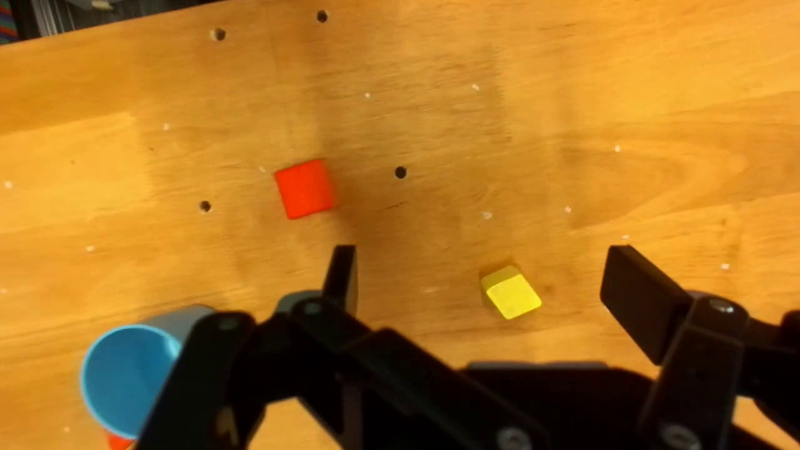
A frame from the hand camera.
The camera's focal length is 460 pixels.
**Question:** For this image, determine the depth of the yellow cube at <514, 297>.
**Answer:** approx. 0.349 metres

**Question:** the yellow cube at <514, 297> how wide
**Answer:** approx. 0.031 metres

